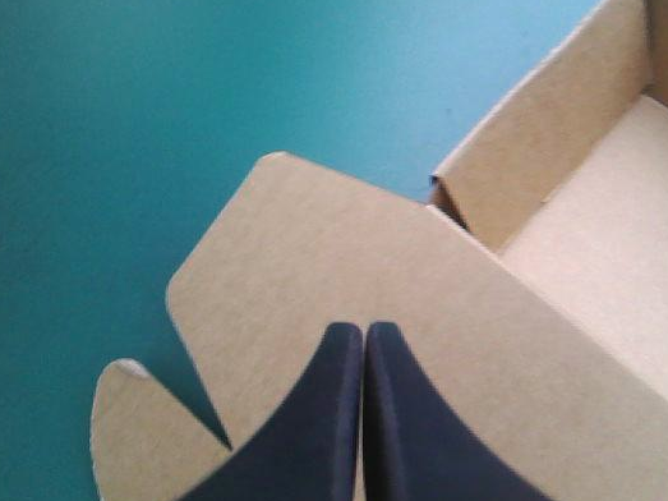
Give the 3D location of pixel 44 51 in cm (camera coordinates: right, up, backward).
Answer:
(-24.5, 16.8, -53.5)

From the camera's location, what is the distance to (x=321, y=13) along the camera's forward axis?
0.506 meters

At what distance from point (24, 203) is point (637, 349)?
444 mm

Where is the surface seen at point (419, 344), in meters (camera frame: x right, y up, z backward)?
(0.035, -0.038, -0.260)

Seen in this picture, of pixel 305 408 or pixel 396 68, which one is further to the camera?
pixel 396 68

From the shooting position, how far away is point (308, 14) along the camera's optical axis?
507 millimetres

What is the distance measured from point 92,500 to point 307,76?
1.078ft

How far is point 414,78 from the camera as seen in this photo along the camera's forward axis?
18.66 inches

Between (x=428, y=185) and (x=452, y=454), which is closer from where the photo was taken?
(x=452, y=454)

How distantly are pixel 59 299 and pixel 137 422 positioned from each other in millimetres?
112

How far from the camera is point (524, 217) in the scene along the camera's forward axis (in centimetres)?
41.7

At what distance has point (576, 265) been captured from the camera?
1.338 feet

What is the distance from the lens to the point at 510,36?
47.2cm

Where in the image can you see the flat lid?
(369, 271)

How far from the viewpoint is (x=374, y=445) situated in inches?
3.66

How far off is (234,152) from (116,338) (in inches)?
6.13

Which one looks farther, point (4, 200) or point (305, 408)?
point (4, 200)

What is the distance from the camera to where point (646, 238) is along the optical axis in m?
0.407
